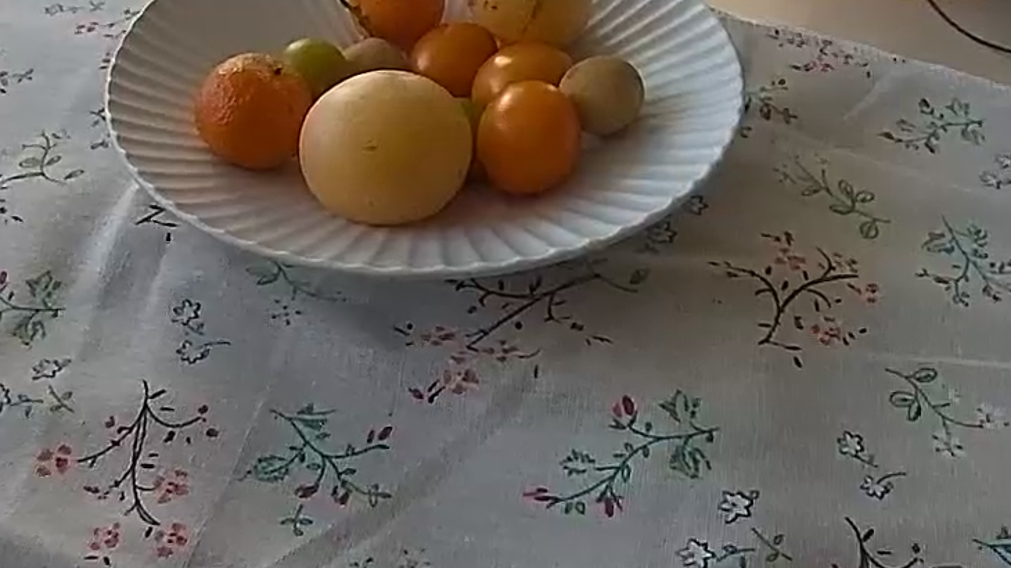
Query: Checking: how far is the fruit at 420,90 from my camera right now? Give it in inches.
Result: The fruit at 420,90 sits about 11.4 inches away.
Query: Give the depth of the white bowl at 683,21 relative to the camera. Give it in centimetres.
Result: Close to 35.4 centimetres.
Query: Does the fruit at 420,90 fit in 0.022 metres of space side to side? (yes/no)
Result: no
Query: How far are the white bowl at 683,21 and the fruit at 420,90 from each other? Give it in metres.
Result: They're about 0.114 metres apart.
